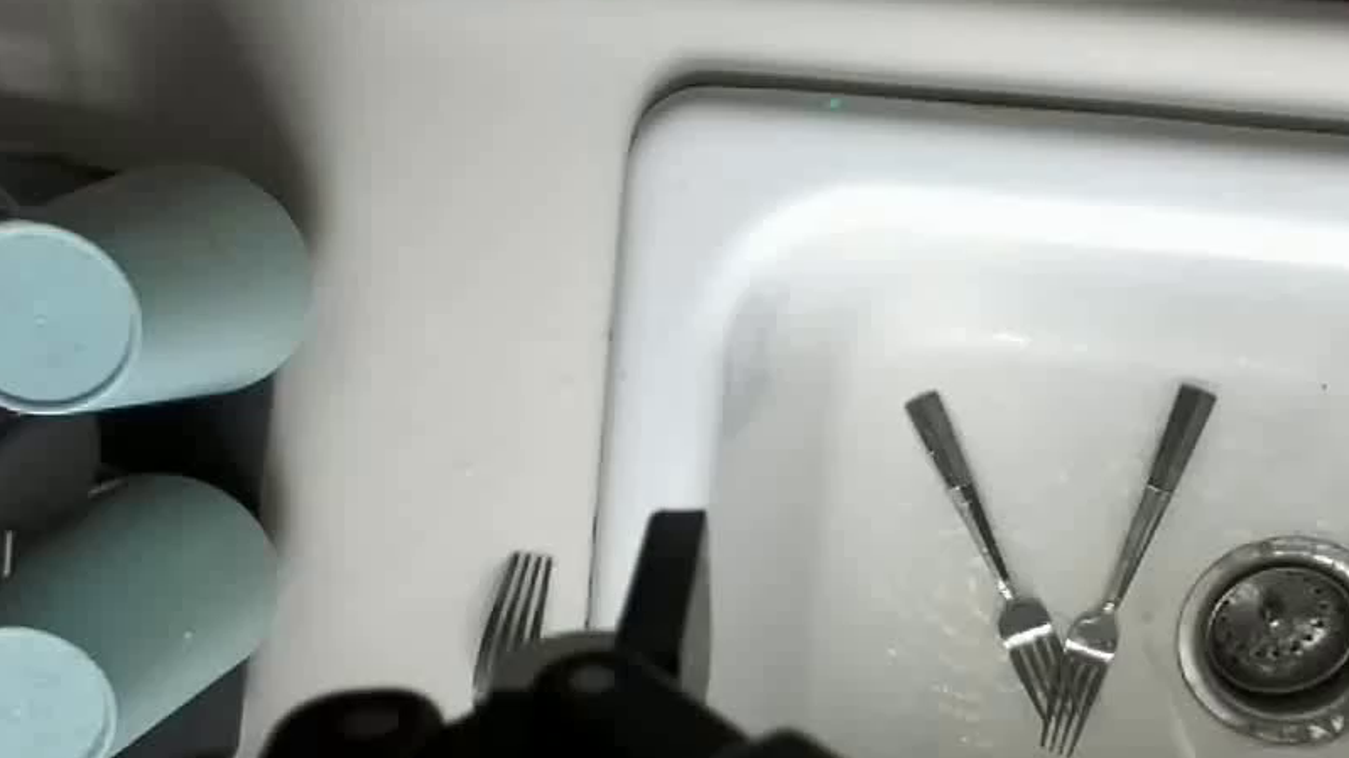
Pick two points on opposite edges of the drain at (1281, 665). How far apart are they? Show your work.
True span ≈ 10.9 cm
Opposite edges: (1265, 541), (1292, 743)
Span in the image = √((1292 − 1265)² + (743 − 541)²) = 204 px
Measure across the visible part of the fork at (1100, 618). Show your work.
True span ≈ 20.6 cm
Opposite edges: (1050, 748), (1193, 385)
Span in the image = √((1193 − 1050)² + (748 − 385)²) = 390 px
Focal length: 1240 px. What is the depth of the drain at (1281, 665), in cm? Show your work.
Depth = focal length × true span / span in the image = 1240 × 10.9 / 204 = 66.3 cm
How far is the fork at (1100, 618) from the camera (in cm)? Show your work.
Depth = focal length × true span / span in the image = 1240 × 20.6 / 390 = 65.5 cm
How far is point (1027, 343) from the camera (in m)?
0.630
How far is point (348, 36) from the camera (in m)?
0.481
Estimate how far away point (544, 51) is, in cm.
47.0
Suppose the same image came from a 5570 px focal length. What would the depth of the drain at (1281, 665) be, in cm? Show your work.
Depth = focal length × true span / span in the image = 5570 × 10.9 / 204 = 297.6 cm
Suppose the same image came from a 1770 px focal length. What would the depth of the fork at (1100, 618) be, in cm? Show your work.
Depth = focal length × true span / span in the image = 1770 × 20.6 / 390 = 93.5 cm
